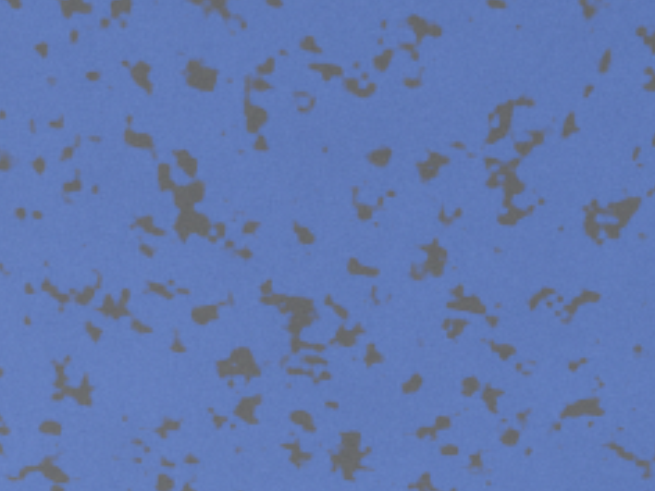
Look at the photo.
* **sensor-to-pixel column 378, row 439 distance:** 24.6 centimeters.
* **depth of pixel column 320, row 170:** 22.3 centimeters.
* **pixel column 104, row 98 to pixel column 190, row 384 dist:** 6.3 centimeters.
* **pixel column 87, row 309 camera depth:** 23.5 centimeters.
* **sensor-to-pixel column 301, row 267 distance:** 23.1 centimeters.
* **Euclidean pixel column 378, row 439–pixel column 320, row 170:** 6.4 centimeters.
* **camera range to pixel column 104, row 98:** 21.8 centimeters.
